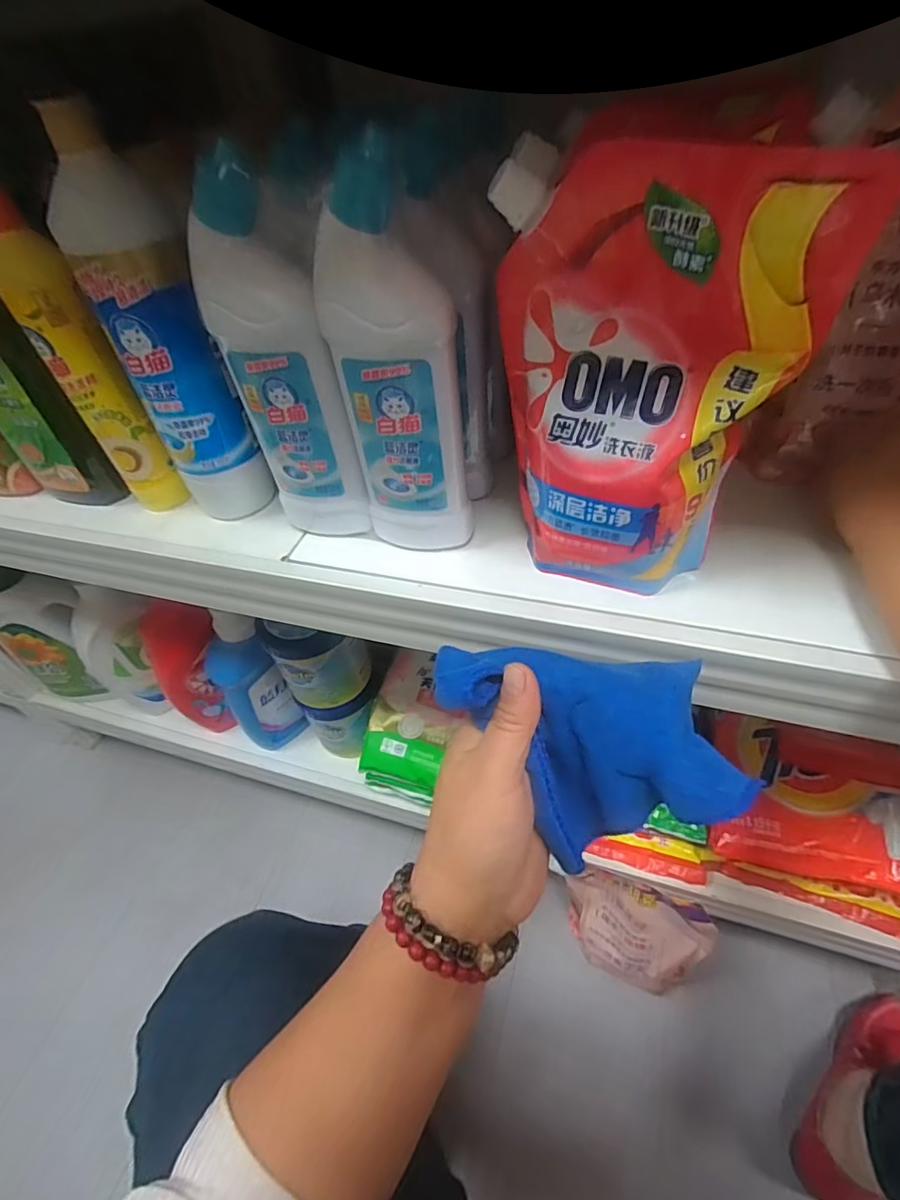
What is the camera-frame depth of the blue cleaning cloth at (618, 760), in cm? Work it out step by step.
Opposite edges: (437, 655), (761, 789)
Real size across the line of sight ≈ 18.7 cm
Apparent size = √((761 - 437)² + (789 - 655)²) = 351 px
Focal length ≈ 530 px
Depth = focal length × real size / apparent size = 530 × 18.7 / 351 = 28.2 cm
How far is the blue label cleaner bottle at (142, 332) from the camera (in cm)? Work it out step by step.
Opposite edges: (45, 101), (263, 508)
Real size across the line of sight ≈ 34.0 cm
Apparent size = √((263 - 45)² + (508 - 101)²) = 462 px
Depth = focal length × real size / apparent size = 530 × 34.0 / 462 = 39.0 cm
